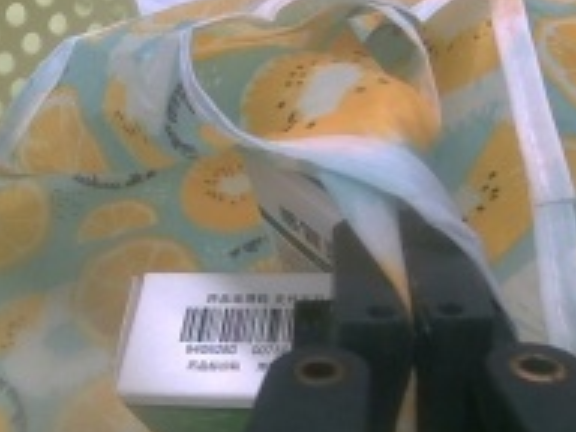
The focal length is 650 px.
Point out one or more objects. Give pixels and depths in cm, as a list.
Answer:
- barcode (211,331): 12.6 cm

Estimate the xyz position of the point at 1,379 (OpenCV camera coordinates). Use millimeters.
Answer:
(-101, 58, 236)

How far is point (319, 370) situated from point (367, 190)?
0.04m

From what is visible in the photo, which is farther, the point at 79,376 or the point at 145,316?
the point at 79,376

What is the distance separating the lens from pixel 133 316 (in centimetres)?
14.0

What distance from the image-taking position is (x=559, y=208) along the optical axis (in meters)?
0.12

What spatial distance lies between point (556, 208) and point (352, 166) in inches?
1.55

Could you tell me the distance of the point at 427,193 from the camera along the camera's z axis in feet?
0.34

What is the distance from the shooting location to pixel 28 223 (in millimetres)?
275

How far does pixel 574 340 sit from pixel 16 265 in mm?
226

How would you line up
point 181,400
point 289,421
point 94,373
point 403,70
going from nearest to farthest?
point 289,421, point 181,400, point 403,70, point 94,373

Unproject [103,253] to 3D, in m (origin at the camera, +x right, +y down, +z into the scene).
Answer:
(-0.073, 0.015, 0.264)

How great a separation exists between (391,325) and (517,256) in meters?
0.05

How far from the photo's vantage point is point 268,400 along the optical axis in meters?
0.07

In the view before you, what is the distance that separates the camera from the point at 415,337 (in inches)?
3.17

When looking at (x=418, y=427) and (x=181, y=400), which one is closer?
(x=418, y=427)

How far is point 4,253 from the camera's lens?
268mm

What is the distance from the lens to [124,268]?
0.847 ft
